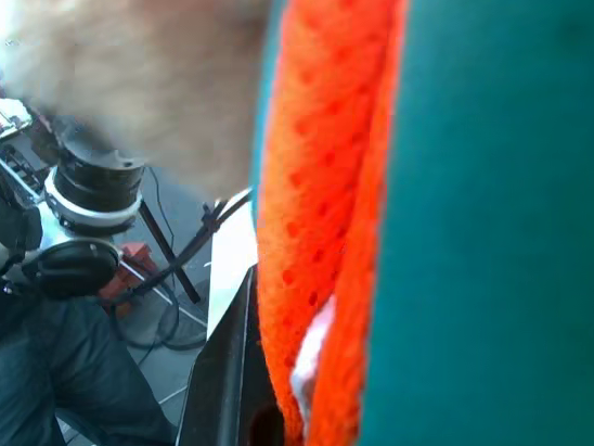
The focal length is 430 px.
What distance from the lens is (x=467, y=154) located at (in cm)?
4.8

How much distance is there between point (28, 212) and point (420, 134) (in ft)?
1.032

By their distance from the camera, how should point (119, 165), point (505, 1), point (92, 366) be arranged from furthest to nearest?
point (92, 366) → point (119, 165) → point (505, 1)

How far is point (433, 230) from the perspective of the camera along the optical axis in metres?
0.049

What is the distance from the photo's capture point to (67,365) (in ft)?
2.078

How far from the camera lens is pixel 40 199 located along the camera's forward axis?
29.9 centimetres

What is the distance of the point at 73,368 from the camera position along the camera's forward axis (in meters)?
0.642

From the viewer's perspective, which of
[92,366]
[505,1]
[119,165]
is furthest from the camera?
[92,366]

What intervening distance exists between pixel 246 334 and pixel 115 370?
76.1 cm

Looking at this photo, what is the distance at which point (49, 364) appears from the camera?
1.977 feet

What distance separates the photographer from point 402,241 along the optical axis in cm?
5.0

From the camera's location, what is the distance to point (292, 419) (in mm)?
59

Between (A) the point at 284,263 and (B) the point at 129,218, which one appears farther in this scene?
(B) the point at 129,218

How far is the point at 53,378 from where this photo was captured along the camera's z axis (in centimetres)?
61.7

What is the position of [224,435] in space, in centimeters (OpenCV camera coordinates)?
(-1.0, 3.0, 5.8)

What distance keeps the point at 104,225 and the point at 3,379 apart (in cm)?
37.7

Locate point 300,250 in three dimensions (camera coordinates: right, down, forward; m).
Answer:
(0.000, 0.004, 0.060)

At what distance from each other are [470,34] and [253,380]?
5.2cm

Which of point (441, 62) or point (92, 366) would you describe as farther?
point (92, 366)

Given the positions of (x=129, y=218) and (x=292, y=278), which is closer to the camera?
(x=292, y=278)

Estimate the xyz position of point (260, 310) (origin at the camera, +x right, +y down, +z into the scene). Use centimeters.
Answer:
(-0.5, 1.3, 6.1)

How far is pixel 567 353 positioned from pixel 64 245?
0.316 m

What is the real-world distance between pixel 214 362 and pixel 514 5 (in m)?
0.062
